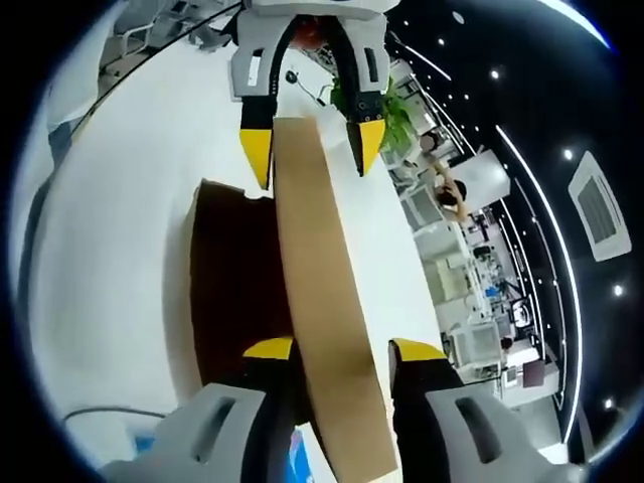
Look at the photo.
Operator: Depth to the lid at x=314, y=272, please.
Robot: 4.5 inches
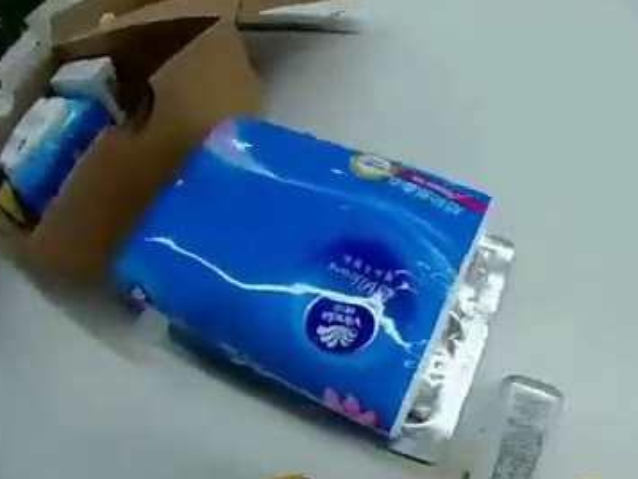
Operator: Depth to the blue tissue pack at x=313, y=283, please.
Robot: 4.7 inches
